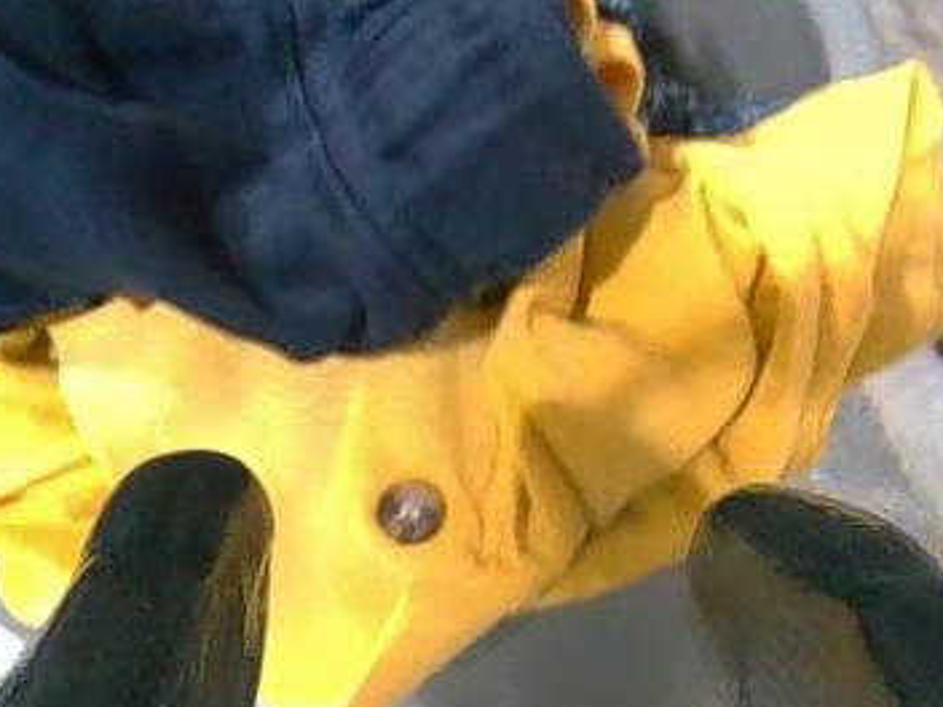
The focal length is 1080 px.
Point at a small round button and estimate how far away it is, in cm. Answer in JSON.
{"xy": [408, 512], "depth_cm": 20.2}
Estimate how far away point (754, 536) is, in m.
0.090
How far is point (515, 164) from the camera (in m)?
0.169
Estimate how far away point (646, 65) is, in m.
0.343
